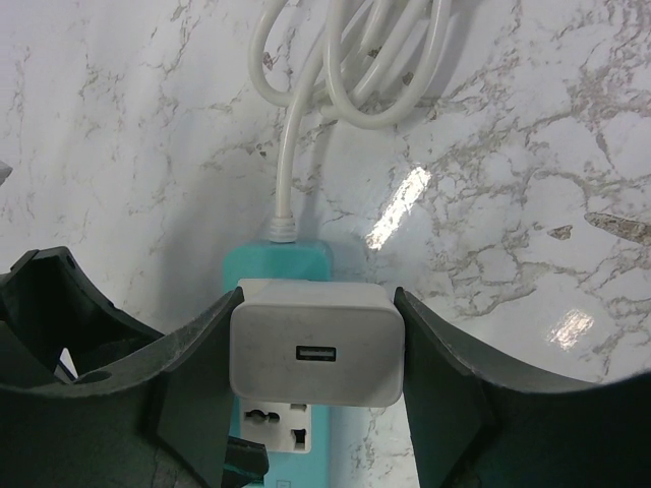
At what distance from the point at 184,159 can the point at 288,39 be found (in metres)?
0.094

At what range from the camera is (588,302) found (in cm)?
15.9

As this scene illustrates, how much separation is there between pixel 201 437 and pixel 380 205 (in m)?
0.131

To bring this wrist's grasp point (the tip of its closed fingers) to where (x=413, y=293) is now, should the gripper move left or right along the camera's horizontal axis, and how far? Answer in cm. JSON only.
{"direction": "right", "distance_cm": 4.5}

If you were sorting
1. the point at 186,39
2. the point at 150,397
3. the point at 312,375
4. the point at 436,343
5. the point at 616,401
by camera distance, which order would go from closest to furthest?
the point at 616,401
the point at 150,397
the point at 436,343
the point at 312,375
the point at 186,39

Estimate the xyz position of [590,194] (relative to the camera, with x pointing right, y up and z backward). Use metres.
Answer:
(0.105, 0.020, -0.155)

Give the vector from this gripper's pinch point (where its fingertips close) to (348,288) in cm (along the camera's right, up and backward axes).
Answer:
(1.1, 0.5, 0.0)

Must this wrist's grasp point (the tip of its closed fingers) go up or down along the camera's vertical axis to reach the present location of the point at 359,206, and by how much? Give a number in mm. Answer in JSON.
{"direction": "up", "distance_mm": 40}

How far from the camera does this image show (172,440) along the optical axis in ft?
0.247

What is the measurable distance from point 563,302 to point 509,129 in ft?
0.247

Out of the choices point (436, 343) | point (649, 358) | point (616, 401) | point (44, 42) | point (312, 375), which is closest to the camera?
point (616, 401)

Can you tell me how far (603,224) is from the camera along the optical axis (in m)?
0.154

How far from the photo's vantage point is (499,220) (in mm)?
170

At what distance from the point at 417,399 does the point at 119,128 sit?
0.838 feet

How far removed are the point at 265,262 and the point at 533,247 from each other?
0.376 feet

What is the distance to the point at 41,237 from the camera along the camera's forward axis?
1.034 ft

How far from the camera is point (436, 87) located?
0.578ft

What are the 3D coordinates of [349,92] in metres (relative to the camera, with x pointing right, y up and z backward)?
(0.012, 0.073, -0.188)

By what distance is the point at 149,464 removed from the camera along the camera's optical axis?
6.8cm

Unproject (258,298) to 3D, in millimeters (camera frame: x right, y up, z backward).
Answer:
(-21, -17, -127)

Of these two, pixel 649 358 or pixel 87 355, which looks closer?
pixel 649 358

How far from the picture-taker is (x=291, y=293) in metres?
0.140

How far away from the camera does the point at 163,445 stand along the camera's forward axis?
7.2cm

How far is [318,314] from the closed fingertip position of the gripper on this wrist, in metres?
0.027

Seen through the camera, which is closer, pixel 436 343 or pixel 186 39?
pixel 436 343

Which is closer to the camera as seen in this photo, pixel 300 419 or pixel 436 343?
pixel 436 343

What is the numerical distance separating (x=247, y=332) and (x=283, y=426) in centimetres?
8.2
